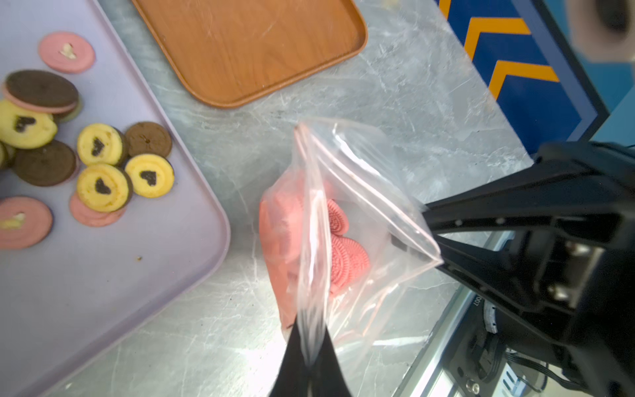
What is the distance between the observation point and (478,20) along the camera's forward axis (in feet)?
1.22

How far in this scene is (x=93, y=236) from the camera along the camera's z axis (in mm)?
155

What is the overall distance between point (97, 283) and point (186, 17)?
21.7cm

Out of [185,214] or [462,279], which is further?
[185,214]

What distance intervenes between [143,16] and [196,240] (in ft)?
0.60

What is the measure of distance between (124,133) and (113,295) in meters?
0.11

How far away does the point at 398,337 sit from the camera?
0.23m

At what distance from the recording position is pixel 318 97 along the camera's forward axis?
0.24 m

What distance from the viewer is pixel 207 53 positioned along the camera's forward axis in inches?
8.06

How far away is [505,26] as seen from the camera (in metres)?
0.35

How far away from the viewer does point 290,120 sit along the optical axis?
0.23m

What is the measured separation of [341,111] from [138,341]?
258 mm

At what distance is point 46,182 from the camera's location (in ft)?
0.47

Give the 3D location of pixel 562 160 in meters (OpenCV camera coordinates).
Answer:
(0.110, -0.014, 0.097)

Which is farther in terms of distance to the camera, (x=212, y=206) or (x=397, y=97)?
(x=397, y=97)

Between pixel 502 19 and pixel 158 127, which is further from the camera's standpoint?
pixel 502 19

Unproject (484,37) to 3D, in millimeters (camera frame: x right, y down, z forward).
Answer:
(297, -253, 380)

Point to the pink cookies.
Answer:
[347,257]
